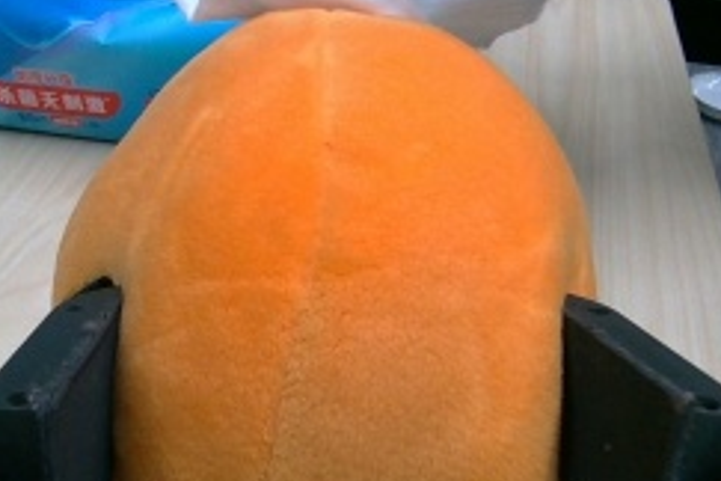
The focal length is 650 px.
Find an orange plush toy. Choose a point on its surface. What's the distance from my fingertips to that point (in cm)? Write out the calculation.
Where the fingertips would meet: at (324, 331), depth ≈ 11.4 cm
Orange plush toy: at (327, 218), depth ≈ 7.8 cm
Forward = object depth - fingertip depth = 7.8 - 11.4 = -3.6 cm
Right of the fingertips ≈ -0.3 cm
Down from the fingertips ≈ -1.6 cm
Total distance = √(forward² + right² + down²) = √((-3.6)² + (-0.3)² + (-1.6)²) = 4.0 cm
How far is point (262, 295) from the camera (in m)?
0.077
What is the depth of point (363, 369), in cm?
7.5
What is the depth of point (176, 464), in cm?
7.6
